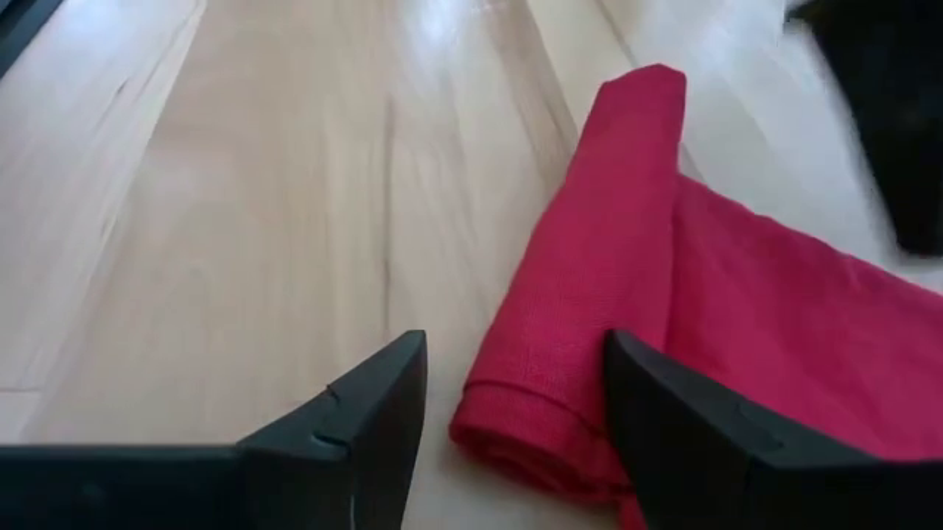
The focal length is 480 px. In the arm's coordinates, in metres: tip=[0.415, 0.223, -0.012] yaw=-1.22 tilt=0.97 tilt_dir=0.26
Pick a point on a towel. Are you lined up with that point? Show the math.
Towel: pixel (590, 324)
Going straight down, the gripper lands at: (519, 346)
Offset right in the picture ≈ 0.014 m
Offset up in the picture ≈ 0.002 m
Picture right, in the arm's axes = (cos(yaw), sin(yaw)) = (cos(-1.22), sin(-1.22)) = (0.344, -0.939)
Picture up, in the arm's axes = (-sin(yaw), cos(yaw)) = (0.939, 0.344)
Move = offset right × picture right + offset up × picture up = 0.014 × (0.344, -0.939) + 0.002 × (0.939, 0.344) = (0.007, -0.012) m
Target = tip + move = (0.415, 0.223) + (0.007, -0.012) = (0.422, 0.211) m
Distance to move = √(0.007² + (-0.012)²) = 0.014 m
Lined up (within 0.02 m)? 0.014 < 0.02, so yes
